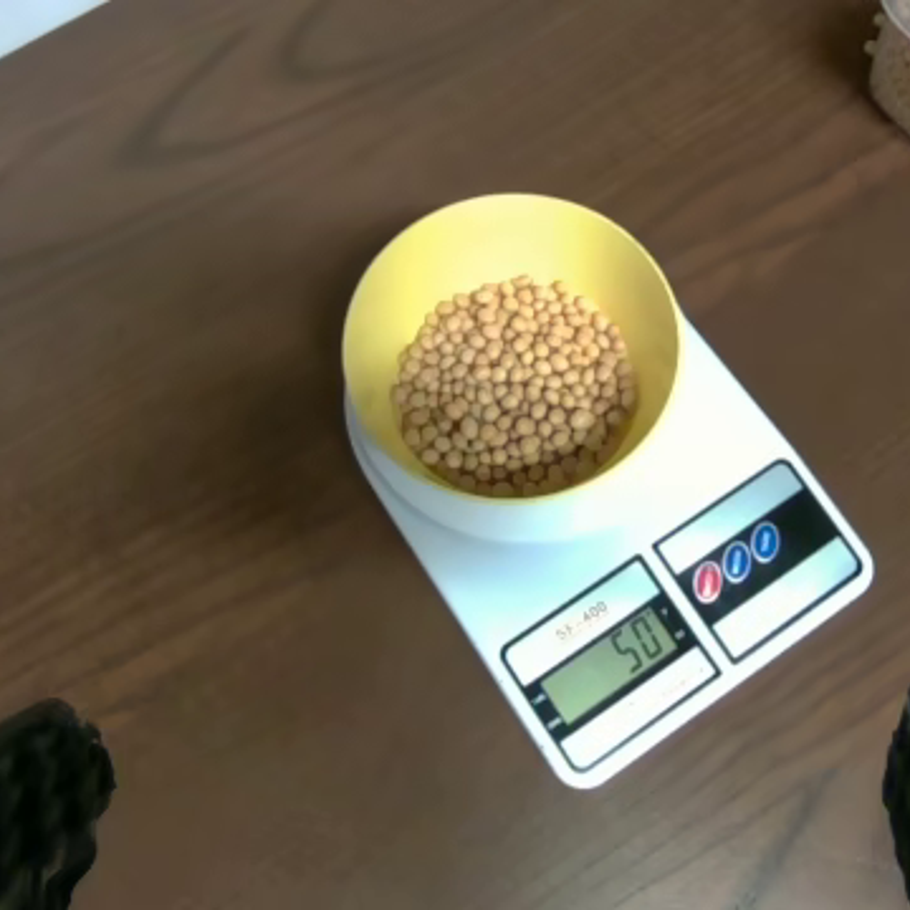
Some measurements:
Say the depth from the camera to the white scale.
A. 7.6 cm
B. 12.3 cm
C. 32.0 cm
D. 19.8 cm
C. 32.0 cm
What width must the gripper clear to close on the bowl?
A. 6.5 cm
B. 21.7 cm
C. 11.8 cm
C. 11.8 cm
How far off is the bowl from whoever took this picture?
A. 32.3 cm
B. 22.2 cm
A. 32.3 cm
